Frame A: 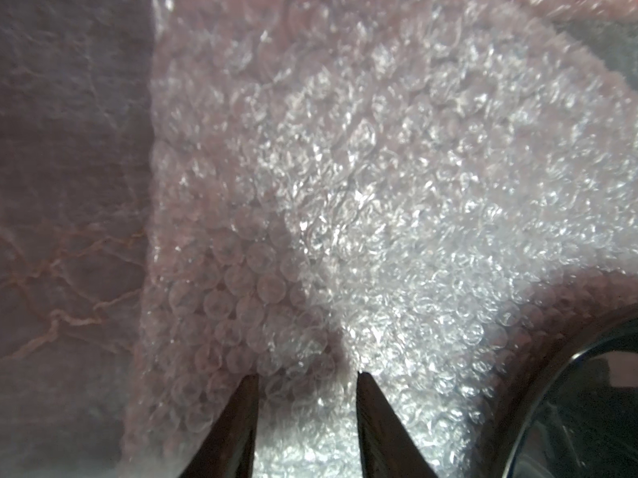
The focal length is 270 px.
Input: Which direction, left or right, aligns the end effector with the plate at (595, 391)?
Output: Right
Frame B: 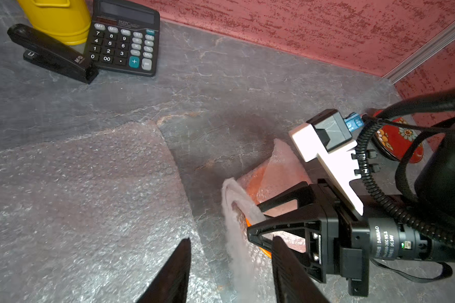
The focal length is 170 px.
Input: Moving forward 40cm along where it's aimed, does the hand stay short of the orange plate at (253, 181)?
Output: No
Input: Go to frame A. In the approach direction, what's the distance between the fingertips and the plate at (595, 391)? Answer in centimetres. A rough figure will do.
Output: 2cm
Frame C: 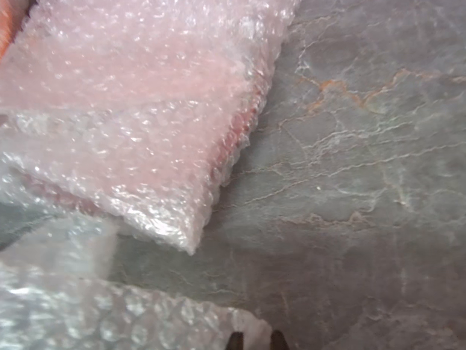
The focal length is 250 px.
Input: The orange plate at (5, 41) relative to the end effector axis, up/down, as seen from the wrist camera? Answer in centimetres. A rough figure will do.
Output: Up: 10cm
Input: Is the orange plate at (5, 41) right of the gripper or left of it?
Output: Left
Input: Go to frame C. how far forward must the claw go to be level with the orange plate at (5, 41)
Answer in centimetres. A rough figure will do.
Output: 12cm
